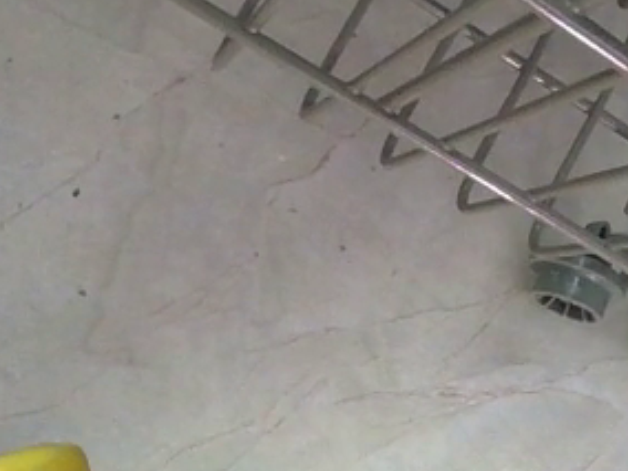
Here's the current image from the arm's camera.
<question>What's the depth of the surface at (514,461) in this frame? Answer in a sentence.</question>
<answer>I'd say 30.8 cm.</answer>
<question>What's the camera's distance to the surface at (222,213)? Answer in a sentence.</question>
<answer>I'd estimate 28.5 cm.</answer>
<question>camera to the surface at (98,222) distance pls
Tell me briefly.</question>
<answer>Maybe 27.3 cm.</answer>
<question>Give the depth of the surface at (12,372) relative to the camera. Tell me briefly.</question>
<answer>About 26.3 cm from the camera.</answer>
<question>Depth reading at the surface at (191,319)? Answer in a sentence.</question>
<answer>The camera is 27.9 cm from the surface at (191,319).</answer>
